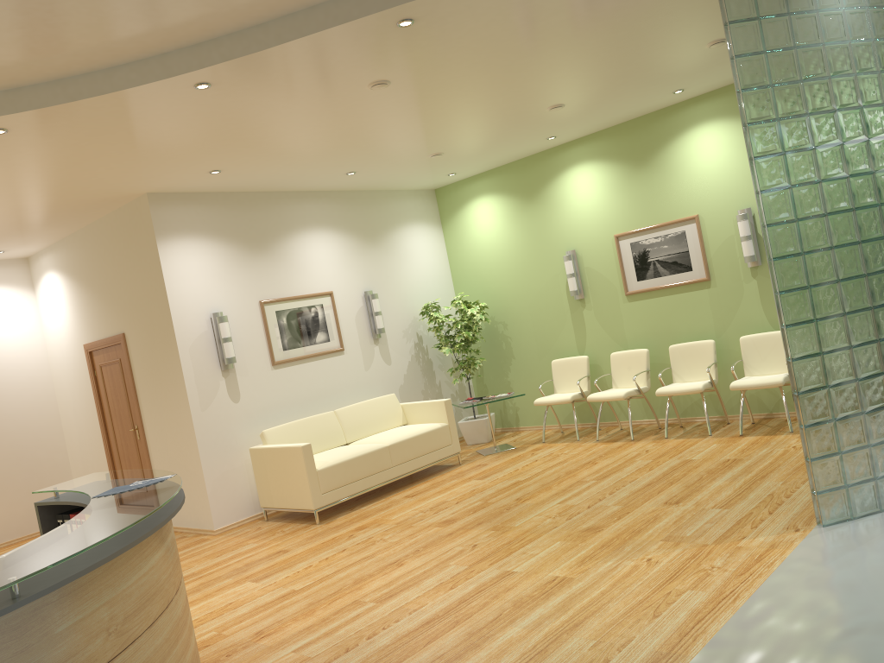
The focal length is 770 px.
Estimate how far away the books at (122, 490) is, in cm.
359.6
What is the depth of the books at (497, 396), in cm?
885.5
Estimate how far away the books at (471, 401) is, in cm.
890.2
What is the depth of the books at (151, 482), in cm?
368.4
